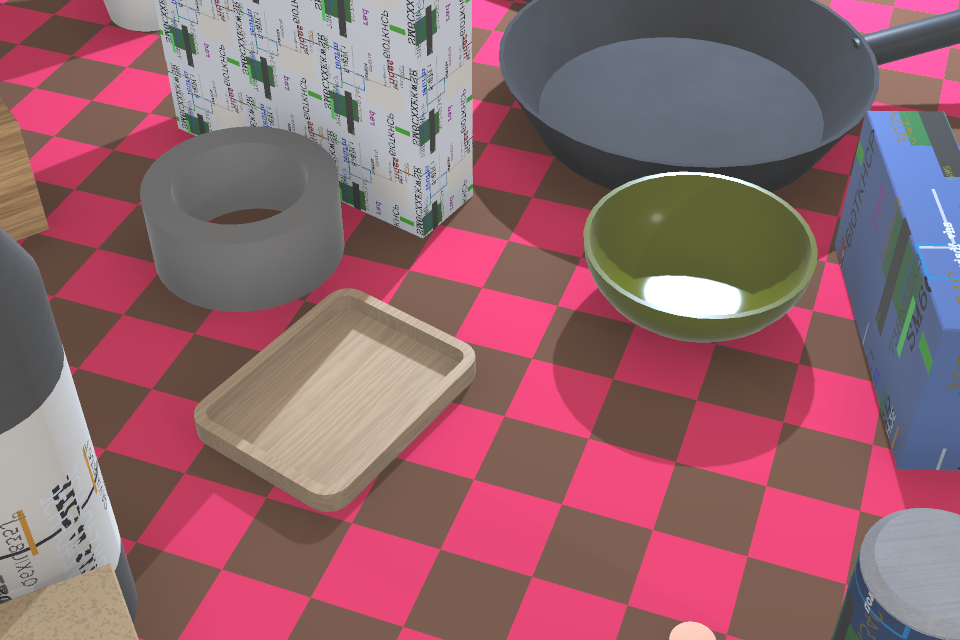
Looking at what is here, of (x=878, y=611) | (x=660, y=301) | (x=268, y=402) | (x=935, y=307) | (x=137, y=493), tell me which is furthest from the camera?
(x=660, y=301)

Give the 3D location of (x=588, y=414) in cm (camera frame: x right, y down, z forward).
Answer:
(5.5, 4.8, 66.1)

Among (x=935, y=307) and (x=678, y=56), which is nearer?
(x=935, y=307)

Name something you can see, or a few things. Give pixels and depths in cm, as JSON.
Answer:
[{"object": "bowl", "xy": [699, 255], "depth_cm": 74.6}, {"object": "pan", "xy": [699, 83], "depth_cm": 88.0}]

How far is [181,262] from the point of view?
704mm

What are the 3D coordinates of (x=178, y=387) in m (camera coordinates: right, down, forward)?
(-0.157, 0.035, 0.675)

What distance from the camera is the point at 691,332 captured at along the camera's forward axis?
661 mm

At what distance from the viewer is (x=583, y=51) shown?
909 mm

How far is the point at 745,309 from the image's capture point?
712 mm

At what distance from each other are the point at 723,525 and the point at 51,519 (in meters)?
0.301

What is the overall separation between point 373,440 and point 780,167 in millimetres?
295

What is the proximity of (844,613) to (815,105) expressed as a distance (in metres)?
0.485

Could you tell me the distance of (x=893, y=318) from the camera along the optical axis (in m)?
0.642

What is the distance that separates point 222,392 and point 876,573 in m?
0.349

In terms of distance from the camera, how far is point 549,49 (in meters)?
0.888

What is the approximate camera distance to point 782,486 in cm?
62.6

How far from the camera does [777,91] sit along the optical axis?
0.873 metres

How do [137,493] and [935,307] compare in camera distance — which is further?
[137,493]
